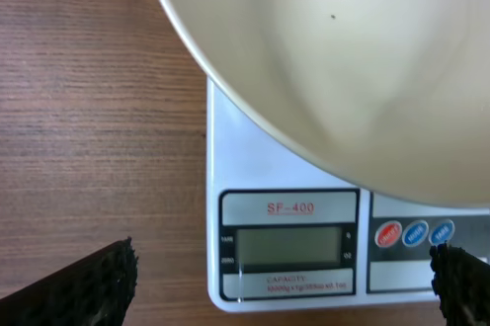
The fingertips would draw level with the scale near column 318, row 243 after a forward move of five centimetres.
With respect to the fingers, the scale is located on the right.
